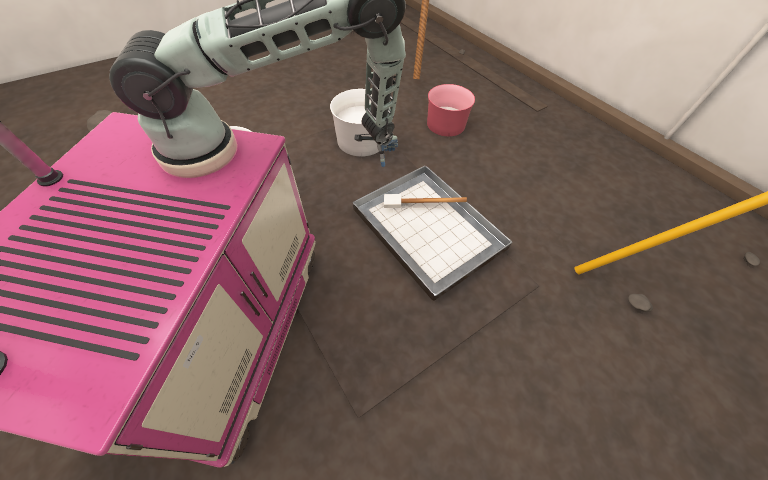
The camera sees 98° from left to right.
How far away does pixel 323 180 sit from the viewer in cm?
166.5

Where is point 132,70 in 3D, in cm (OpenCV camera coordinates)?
(-46.6, -31.4, 61.5)

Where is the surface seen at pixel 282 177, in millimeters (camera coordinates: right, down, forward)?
(-281, -173, 919)

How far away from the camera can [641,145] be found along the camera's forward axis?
6.221ft

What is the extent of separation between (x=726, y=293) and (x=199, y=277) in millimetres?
1902

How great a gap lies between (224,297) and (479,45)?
263.2 cm

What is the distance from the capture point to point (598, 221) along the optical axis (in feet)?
5.126

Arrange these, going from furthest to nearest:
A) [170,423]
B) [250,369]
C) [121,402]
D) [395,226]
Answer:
[395,226] → [250,369] → [170,423] → [121,402]

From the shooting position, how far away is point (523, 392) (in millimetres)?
1121

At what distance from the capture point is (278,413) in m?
1.067

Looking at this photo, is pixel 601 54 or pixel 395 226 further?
pixel 601 54

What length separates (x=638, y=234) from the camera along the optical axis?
4.997ft

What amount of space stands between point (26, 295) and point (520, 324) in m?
1.362

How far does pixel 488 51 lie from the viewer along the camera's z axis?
8.128 ft

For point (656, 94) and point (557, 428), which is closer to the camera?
point (557, 428)

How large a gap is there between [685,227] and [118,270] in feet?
5.194

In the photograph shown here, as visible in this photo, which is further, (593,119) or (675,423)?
(593,119)

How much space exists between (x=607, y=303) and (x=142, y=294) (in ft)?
4.978

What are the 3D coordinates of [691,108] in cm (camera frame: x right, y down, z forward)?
(156.4, -66.9, 168.9)

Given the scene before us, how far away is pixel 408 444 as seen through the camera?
1.026 metres

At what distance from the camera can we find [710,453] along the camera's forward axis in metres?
1.031

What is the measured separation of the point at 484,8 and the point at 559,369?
2.514 m

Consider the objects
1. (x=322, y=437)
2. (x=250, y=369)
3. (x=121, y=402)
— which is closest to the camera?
(x=121, y=402)
